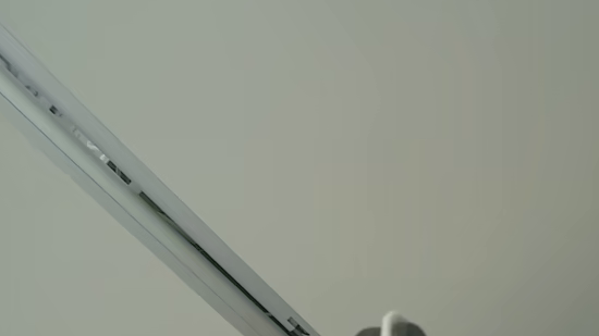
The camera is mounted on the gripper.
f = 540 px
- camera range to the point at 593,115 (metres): 0.532
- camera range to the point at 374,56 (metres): 0.584
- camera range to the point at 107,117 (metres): 0.662
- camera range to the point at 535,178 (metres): 0.556
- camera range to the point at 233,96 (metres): 0.627
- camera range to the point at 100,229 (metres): 0.682
